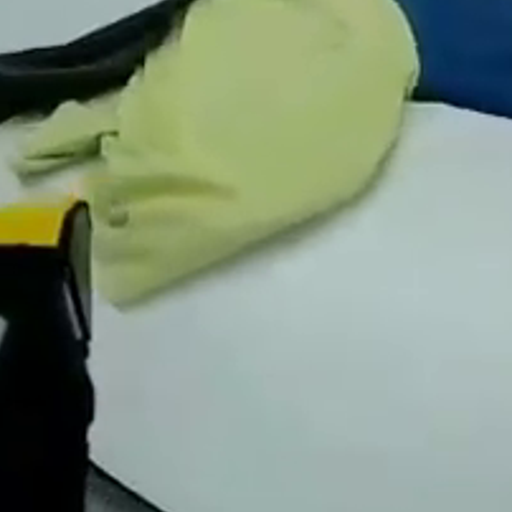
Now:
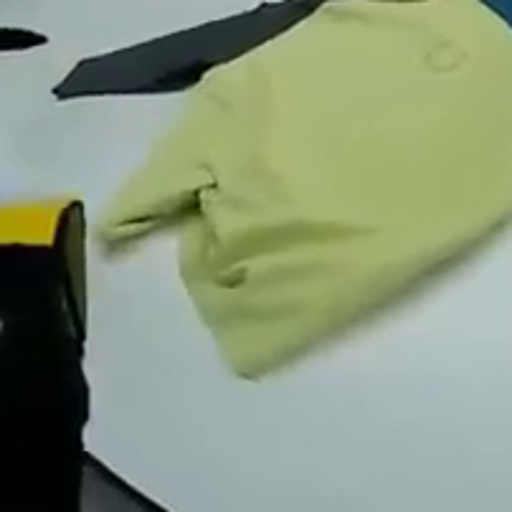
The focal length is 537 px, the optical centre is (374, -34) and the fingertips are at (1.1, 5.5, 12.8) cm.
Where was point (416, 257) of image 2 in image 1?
[268, 222]
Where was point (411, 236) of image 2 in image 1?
[267, 203]
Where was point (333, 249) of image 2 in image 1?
[198, 204]
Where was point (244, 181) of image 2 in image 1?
[140, 131]
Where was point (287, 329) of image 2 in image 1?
[153, 270]
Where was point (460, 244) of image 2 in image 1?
[306, 216]
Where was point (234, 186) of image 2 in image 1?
[131, 135]
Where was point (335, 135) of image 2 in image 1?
[224, 99]
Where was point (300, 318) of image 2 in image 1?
[164, 261]
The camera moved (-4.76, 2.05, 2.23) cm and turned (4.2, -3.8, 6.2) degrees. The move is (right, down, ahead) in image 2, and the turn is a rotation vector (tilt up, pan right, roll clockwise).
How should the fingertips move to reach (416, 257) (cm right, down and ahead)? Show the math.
In image 1: (268, 222)
Lens distortion: too large to triangulate
Depth ≈ 25.4 cm
Right of the camera ≈ 2.3 cm
Down from the camera ≈ 15.4 cm
From the fingertips = (right, down, depth) - fingertips = (2.3, 15.4, 25.4) - (1.1, 5.5, 12.8) = (1.2, 9.9, 12.6) cm
Between the fingers? no
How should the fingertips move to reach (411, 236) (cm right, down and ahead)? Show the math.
In image 1: (267, 203)
Lens distortion: too large to triangulate
Depth ≈ 26.6 cm
Right of the camera ≈ 2.1 cm
Down from the camera ≈ 14.8 cm
From the fingertips = (right, down, depth) - fingertips = (2.1, 14.8, 26.6) - (1.1, 5.5, 12.8) = (1.0, 9.3, 13.8) cm
Between the fingers? no
